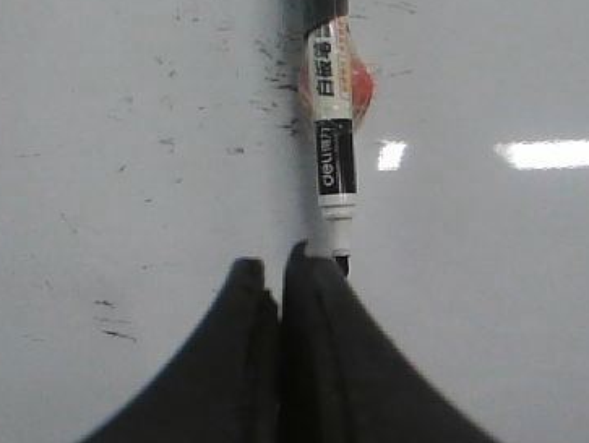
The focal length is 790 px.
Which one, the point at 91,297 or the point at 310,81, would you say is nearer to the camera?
the point at 310,81

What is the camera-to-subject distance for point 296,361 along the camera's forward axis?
0.103m

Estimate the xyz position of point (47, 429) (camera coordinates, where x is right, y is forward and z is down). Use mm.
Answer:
(-100, 335, 83)

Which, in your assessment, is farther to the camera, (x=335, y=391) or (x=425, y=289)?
(x=425, y=289)

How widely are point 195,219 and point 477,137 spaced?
0.119 meters

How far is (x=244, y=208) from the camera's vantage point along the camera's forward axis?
1.068ft

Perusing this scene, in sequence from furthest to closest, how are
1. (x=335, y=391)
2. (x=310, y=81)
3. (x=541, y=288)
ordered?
1. (x=541, y=288)
2. (x=310, y=81)
3. (x=335, y=391)

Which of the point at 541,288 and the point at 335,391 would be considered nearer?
the point at 335,391

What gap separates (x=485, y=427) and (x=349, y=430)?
0.881ft

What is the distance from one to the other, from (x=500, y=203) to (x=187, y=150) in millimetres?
129

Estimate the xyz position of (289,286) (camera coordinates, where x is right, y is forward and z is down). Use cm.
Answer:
(-0.1, 11.5, 0.9)

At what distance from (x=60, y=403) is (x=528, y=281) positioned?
7.64 inches

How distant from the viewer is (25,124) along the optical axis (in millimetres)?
326

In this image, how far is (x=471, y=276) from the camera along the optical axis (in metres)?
0.323

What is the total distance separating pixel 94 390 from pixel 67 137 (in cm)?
10.3

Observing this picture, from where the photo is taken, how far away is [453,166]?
32.2 centimetres

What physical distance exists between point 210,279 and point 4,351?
8.9 cm

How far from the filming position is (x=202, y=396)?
0.078m

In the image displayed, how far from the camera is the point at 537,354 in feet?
1.058

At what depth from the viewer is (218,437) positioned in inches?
2.76

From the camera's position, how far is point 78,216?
12.88 inches

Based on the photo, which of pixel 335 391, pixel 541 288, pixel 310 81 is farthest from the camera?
pixel 541 288

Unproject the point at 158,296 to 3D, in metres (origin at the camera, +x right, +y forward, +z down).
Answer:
(-0.056, 0.329, 0.030)
